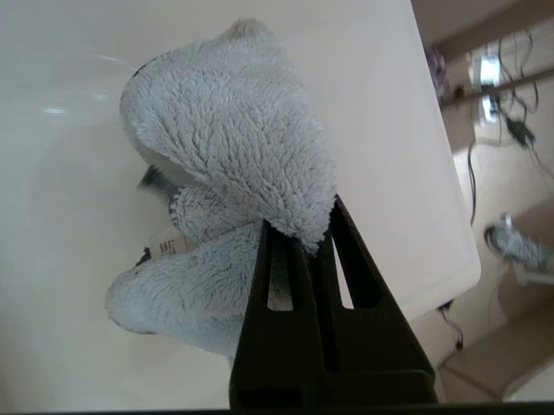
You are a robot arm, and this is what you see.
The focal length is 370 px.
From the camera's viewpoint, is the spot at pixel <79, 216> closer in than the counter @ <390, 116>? yes
